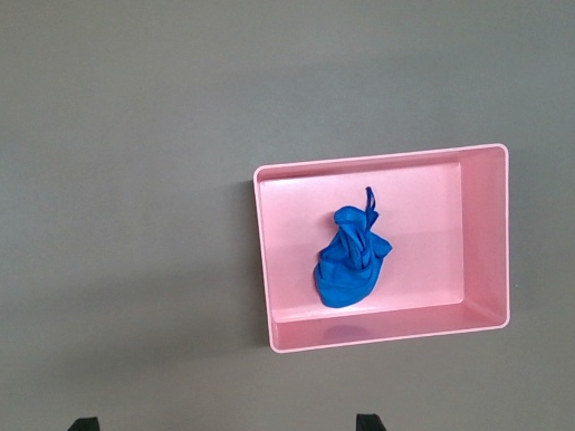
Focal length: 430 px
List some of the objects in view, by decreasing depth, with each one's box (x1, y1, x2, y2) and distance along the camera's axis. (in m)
1. pink plastic tray: [253, 144, 509, 353], 0.638 m
2. blue cloth: [314, 188, 392, 308], 0.624 m

